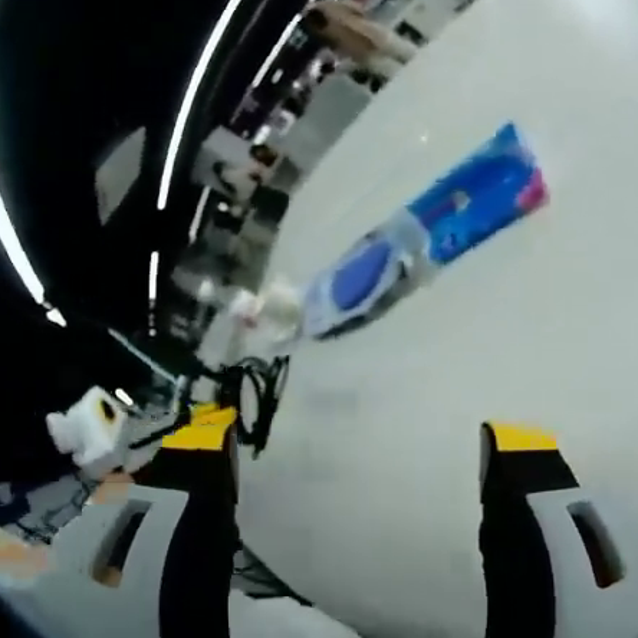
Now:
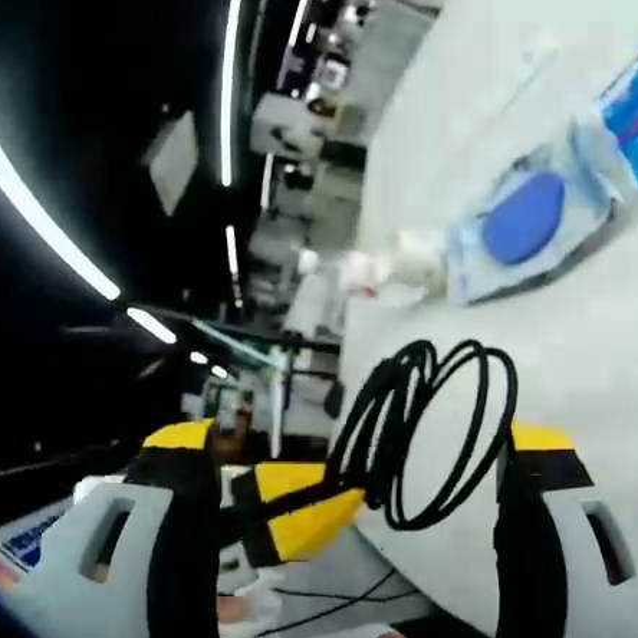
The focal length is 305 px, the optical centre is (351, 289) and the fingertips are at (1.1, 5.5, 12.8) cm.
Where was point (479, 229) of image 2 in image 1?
[330, 281]
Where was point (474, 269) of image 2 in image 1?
[324, 312]
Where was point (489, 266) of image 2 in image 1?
[332, 310]
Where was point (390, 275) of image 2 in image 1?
[262, 309]
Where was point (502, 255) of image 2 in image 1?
[340, 302]
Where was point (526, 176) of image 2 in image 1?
[371, 243]
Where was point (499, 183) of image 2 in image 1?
[354, 248]
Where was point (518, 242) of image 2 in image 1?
[350, 292]
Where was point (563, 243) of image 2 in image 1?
[375, 294]
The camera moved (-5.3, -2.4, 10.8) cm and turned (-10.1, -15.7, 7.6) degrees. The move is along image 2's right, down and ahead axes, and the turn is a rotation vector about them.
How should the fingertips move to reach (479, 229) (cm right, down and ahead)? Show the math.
In image 1: (330, 281)
Lens distortion: too large to triangulate
Depth ≈ 30.4 cm
Right of the camera ≈ 13.8 cm
Down from the camera ≈ -6.5 cm
From the fingertips = (right, down, depth) − fingertips = (13.8, -6.5, 30.4) − (1.1, 5.5, 12.8) = (12.7, -12.0, 17.6) cm
Would the fingertips close on that exact spot? no
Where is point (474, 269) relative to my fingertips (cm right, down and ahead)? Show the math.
In image 1: (324, 312)
Lens distortion: too large to triangulate
Depth ≈ 30.3 cm
Right of the camera ≈ 13.1 cm
Down from the camera ≈ -2.1 cm
From the fingertips = (right, down, depth) − fingertips = (13.1, -2.1, 30.3) − (1.1, 5.5, 12.8) = (12.0, -7.6, 17.5) cm
Would the fingertips close on that exact spot? no
